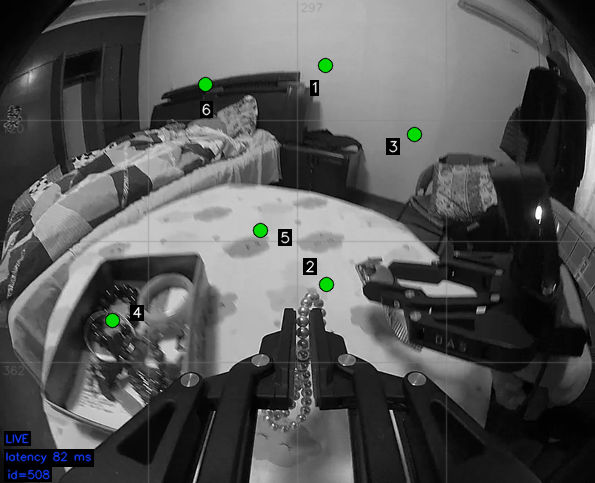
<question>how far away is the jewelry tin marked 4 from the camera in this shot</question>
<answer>19.1 cm</answer>
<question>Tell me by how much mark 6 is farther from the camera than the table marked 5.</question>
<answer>129.8 cm</answer>
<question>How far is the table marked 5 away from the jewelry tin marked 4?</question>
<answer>25.3 cm</answer>
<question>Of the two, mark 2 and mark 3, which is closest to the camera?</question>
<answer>mark 2</answer>
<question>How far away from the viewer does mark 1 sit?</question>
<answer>137.1 cm</answer>
